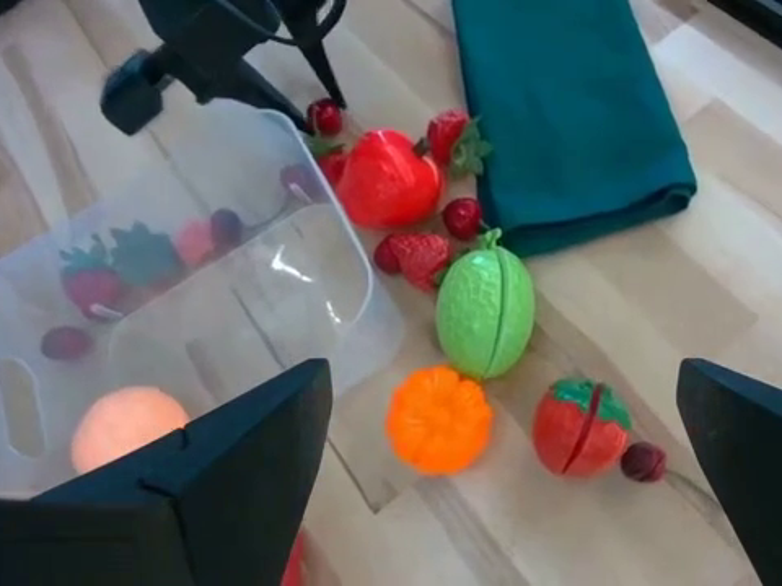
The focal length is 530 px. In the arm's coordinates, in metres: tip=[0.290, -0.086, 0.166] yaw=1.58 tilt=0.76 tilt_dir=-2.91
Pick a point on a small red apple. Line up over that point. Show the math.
Small red apple: at (580, 425)
Spot straight below the gripper: (559, 446)
Offset right in the picture ~ 0.010 m
Offset up in the picture ~ 0.008 m
Picture right, in the arm's axes = (cos(yaw), sin(yaw)) = (cos(1.58), sin(1.58)) = (-0.009, 1.000)
Picture up, in the arm's axes = (-sin(yaw), cos(yaw)) = (-1.000, -0.009)
Move = offset right * picture right + offset up * picture up = 0.010 * (-0.009, 1.000) + 0.008 * (-1.000, -0.009) = (-0.008, 0.010) m
Target = tip + move = (0.290, -0.086) + (-0.008, 0.010) = (0.282, -0.076) m
Distance to move = sqrt((-0.008)**2 + 0.010**2) = 0.013 m
Already lined up (within 0.02 m)? 0.013 < 0.02, so yes
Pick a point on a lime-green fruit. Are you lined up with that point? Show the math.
Lime-green fruit: at (486, 313)
Spot straight below the gripper: (559, 446)
Offset right in the picture ~ -0.031 m
Offset up in the picture ~ 0.061 m
Picture right, in the arm's axes = (cos(yaw), sin(yaw)) = (cos(1.58), sin(1.58)) = (-0.009, 1.000)
Picture up, in the arm's axes = (-sin(yaw), cos(yaw)) = (-1.000, -0.009)
Move = offset right * picture right + offset up * picture up = -0.031 * (-0.009, 1.000) + 0.061 * (-1.000, -0.009) = (-0.061, -0.032) m
Target = tip + move = (0.290, -0.086) + (-0.061, -0.032) = (0.229, -0.118) m
Distance to move = sqrt((-0.061)**2 + (-0.032)**2) = 0.069 m
Lined up (within 0.02 m)? 0.069 >= 0.02, so no
